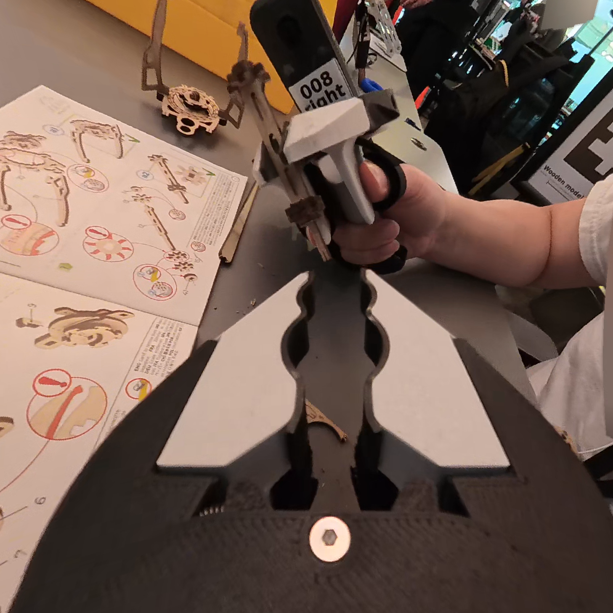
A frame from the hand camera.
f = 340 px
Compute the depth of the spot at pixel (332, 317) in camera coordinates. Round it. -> About 23 centimeters.
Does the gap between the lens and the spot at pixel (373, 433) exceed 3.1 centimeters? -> Yes.
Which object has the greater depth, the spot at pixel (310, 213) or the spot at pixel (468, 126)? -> The spot at pixel (468, 126).
